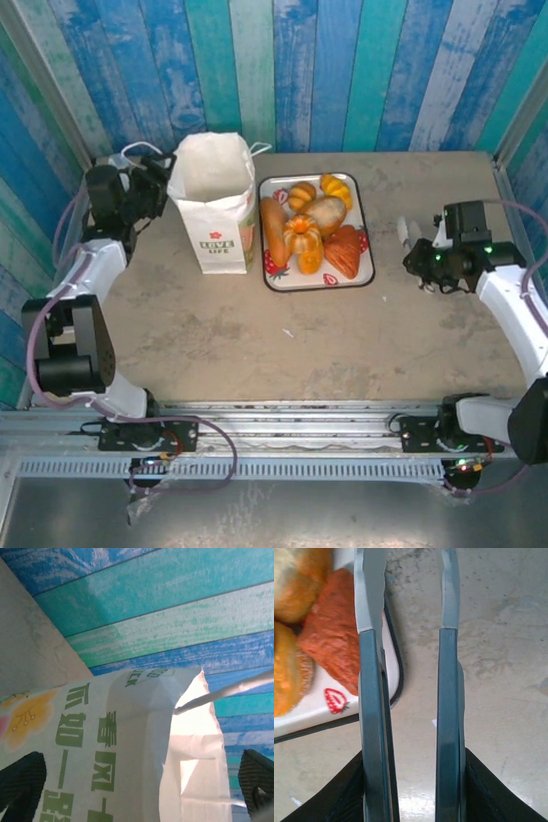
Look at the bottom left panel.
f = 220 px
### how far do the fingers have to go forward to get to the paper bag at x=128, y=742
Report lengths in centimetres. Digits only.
2.1

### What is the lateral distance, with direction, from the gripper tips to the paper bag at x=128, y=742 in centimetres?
left by 0.7

